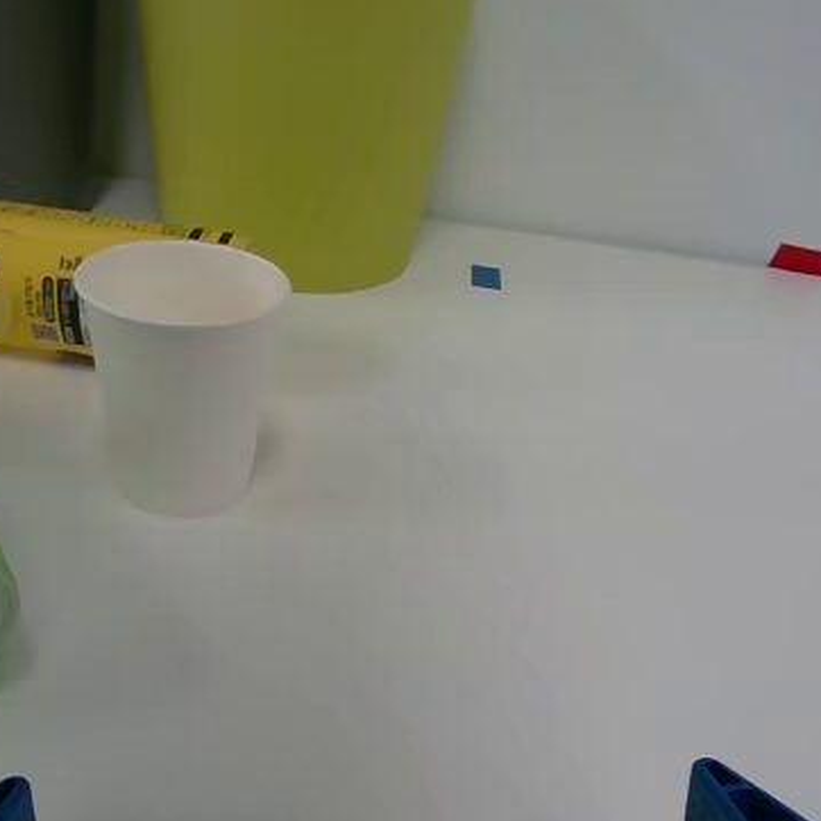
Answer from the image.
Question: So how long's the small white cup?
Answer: 98 millimeters

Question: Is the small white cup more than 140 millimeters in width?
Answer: no

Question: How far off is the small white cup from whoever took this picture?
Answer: 282 millimeters

